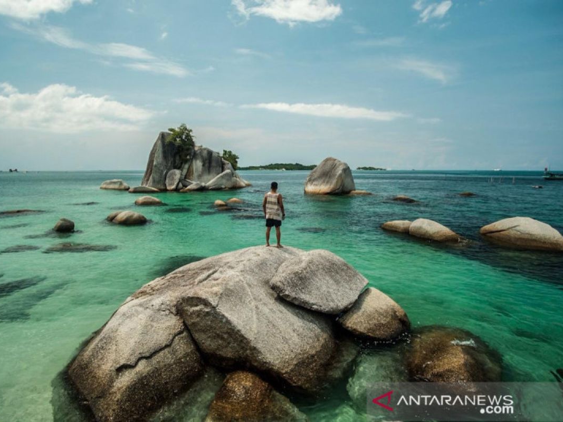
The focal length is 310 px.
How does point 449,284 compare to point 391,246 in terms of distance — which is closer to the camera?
point 449,284

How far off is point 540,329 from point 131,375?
999cm

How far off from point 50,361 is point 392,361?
7.55m

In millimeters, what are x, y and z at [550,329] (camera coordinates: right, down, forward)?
(7127, 3145, 8430)

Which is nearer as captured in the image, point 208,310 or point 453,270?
point 208,310

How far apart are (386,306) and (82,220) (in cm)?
2555

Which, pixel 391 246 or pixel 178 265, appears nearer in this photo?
pixel 178 265

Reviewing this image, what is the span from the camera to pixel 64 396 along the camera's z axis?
18.2 ft

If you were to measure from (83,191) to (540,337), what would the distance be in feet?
209

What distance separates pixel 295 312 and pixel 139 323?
3.23 metres

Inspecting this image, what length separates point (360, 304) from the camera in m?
7.70

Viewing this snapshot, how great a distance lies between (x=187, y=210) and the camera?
30.5 metres

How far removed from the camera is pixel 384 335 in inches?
288

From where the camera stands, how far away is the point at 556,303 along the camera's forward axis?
1000cm

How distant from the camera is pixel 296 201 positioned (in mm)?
37638

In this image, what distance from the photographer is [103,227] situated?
71.5ft

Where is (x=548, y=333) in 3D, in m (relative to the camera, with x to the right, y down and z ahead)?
(6.90, 3.17, 8.23)

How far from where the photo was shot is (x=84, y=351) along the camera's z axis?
615 centimetres

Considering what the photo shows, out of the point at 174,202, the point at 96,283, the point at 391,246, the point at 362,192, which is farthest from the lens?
the point at 362,192

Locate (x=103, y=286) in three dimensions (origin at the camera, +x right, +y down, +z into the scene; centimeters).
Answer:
(-656, 279, 1102)

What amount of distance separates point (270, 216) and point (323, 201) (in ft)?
89.3

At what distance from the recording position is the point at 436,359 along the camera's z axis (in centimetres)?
639

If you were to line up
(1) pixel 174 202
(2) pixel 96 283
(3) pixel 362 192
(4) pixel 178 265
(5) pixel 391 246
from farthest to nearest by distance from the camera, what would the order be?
1. (3) pixel 362 192
2. (1) pixel 174 202
3. (5) pixel 391 246
4. (4) pixel 178 265
5. (2) pixel 96 283
